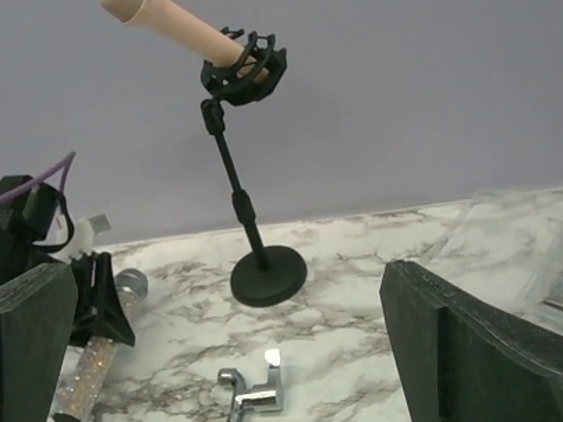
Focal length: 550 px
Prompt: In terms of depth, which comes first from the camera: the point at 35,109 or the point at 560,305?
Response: Between the point at 35,109 and the point at 560,305, the one that comes first in depth is the point at 560,305.

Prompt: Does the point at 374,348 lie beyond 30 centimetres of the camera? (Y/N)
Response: Y

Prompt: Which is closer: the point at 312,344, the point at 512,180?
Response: When the point at 312,344 and the point at 512,180 are compared by distance to the camera, the closer is the point at 312,344.

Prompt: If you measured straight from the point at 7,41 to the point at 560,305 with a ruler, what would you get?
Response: The segment joining the point at 7,41 and the point at 560,305 has a length of 77.8 centimetres.

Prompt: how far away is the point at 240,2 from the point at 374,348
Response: The estimated distance from the point at 240,2 to the point at 374,348 is 44.9 centimetres.

